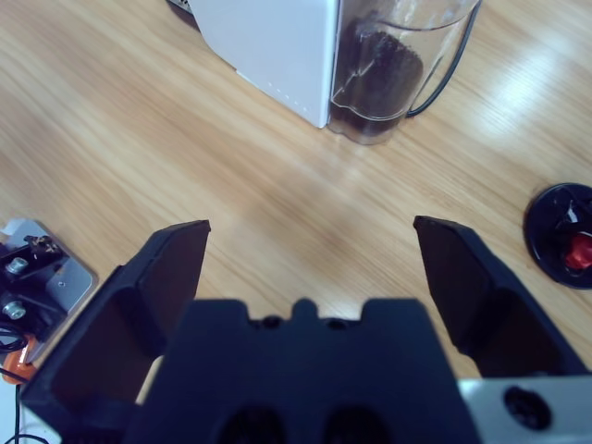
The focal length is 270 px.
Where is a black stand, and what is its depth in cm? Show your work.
Pixel: (560, 232)
Endpoints: (557, 184), (557, 281)
Span in the image = 281 - 184 = 97 px
Physical span ≈ 10.0 cm
Distance = focal length × physical span / span in the image = 270 × 10.0 / 97 = 27.8 cm
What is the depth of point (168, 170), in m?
0.30
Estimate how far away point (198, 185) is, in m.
0.30
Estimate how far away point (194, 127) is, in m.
0.31
